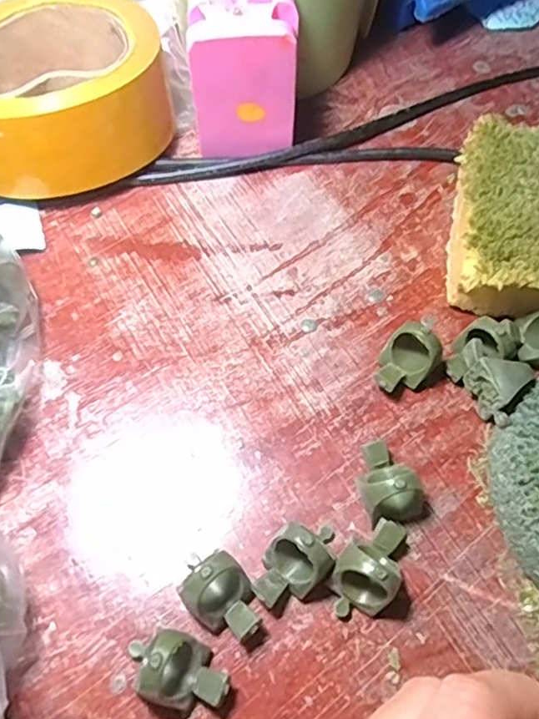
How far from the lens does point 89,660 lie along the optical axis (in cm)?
20.5

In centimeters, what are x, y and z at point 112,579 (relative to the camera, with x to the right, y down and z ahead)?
(-5.5, 7.8, 21.8)

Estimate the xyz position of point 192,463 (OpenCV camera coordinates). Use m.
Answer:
(-0.030, 0.040, 0.239)

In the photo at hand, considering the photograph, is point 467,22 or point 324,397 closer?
point 324,397

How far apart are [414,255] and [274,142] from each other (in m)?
0.088

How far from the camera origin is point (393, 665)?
20.5 centimetres

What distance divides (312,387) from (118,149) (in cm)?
14.1

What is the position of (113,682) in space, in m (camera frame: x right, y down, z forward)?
(-0.051, 0.106, 0.202)

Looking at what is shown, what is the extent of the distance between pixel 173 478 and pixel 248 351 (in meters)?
0.062

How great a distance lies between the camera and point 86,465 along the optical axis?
0.781ft

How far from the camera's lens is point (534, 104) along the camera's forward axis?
33.5 cm

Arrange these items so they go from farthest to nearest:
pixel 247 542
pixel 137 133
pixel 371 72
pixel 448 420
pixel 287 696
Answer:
pixel 371 72
pixel 137 133
pixel 448 420
pixel 247 542
pixel 287 696

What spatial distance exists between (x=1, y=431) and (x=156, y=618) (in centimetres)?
8.6

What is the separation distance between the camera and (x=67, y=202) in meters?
0.297

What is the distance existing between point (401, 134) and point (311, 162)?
5.5cm

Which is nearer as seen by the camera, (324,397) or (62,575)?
(62,575)

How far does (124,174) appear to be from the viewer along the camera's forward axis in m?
0.294

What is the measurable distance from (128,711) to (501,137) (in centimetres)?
27.1

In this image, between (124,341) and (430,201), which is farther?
(430,201)

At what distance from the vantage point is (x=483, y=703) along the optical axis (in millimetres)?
156

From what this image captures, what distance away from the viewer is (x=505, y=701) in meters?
0.160

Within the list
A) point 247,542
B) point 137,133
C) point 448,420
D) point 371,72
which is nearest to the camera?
point 247,542

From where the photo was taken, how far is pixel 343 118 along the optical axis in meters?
0.329
